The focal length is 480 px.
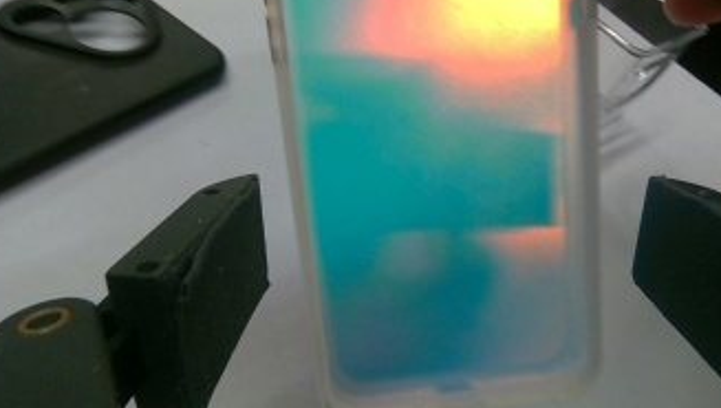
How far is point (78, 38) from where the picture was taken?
0.214 meters

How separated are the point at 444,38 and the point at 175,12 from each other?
193 mm

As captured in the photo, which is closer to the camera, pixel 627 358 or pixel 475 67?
pixel 475 67

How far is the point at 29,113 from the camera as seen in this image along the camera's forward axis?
0.181 metres

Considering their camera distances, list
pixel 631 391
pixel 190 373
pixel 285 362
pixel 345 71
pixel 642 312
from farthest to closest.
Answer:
pixel 642 312, pixel 631 391, pixel 285 362, pixel 345 71, pixel 190 373

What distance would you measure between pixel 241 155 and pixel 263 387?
3.80 inches

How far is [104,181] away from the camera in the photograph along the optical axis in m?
0.183

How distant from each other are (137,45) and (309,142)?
151mm

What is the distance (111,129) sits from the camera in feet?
0.628

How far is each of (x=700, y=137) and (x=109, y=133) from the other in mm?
368

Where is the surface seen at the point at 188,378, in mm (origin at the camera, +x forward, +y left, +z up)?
(75, 26, -26)

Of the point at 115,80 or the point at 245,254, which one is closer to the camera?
the point at 245,254

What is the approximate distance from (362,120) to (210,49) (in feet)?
0.476

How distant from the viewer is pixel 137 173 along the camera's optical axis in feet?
0.620

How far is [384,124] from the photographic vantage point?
0.366ft

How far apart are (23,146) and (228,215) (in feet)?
0.422

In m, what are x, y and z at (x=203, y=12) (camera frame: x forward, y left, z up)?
(0.258, 0.082, 0.102)

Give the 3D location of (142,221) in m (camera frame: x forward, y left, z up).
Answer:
(0.177, 0.077, -0.006)

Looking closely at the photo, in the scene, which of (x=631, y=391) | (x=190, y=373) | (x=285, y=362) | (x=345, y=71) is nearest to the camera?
(x=190, y=373)

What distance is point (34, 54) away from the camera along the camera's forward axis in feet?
0.646

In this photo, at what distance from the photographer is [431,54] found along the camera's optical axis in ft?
0.359

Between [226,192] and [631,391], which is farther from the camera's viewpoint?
[631,391]

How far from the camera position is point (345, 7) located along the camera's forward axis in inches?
4.21
